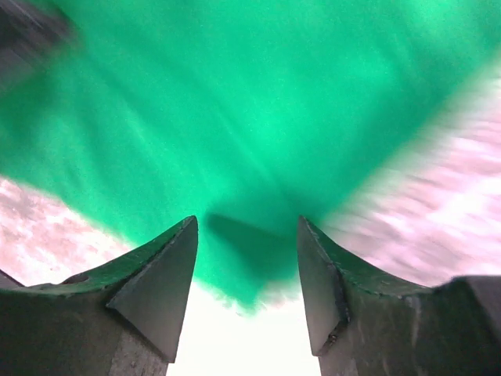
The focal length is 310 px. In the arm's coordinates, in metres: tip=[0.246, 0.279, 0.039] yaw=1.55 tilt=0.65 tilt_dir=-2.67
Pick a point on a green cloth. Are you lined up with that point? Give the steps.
Green cloth: pixel (240, 113)
Going straight down, the gripper lands at: (265, 204)
Error right in the picture ≈ -0.014 m
Error up in the picture ≈ 0.050 m
Picture right, in the arm's axes = (cos(yaw), sin(yaw)) = (cos(1.55), sin(1.55)) = (0.021, 1.000)
Picture up, in the arm's axes = (-sin(yaw), cos(yaw)) = (-1.000, 0.021)
Move = error right × picture right + error up × picture up = -0.014 × (0.021, 1.000) + 0.050 × (-1.000, 0.021) = (-0.050, -0.013) m
New position = tip + move = (0.246, 0.279) + (-0.050, -0.013) = (0.196, 0.266) m
Length of the move = √((-0.050)² + (-0.013)²) = 0.052 m
Lined up (within 0.02 m)? 0.052 ≥ 0.02, so no
